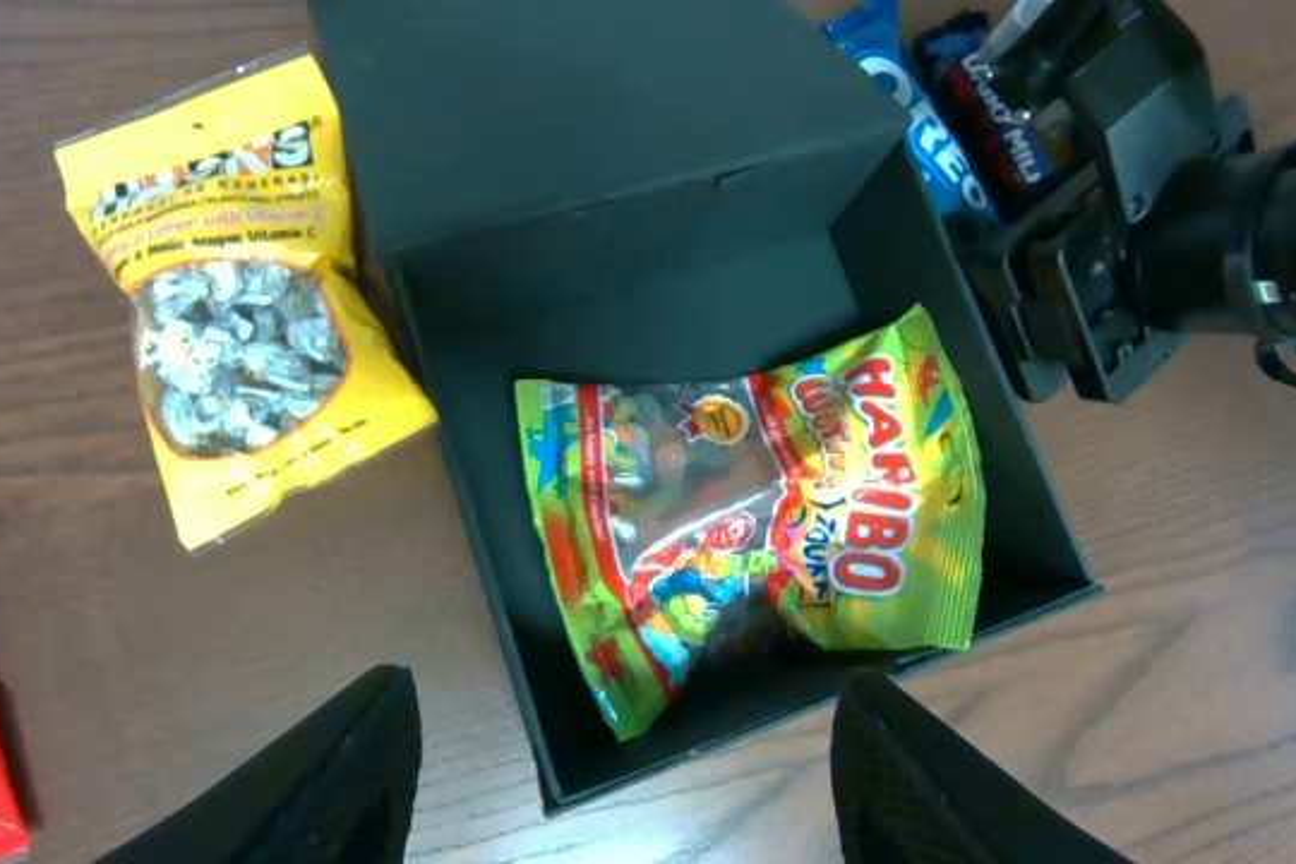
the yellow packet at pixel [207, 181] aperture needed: 8.3 centimetres.
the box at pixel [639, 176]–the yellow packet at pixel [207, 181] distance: 16.5 centimetres.
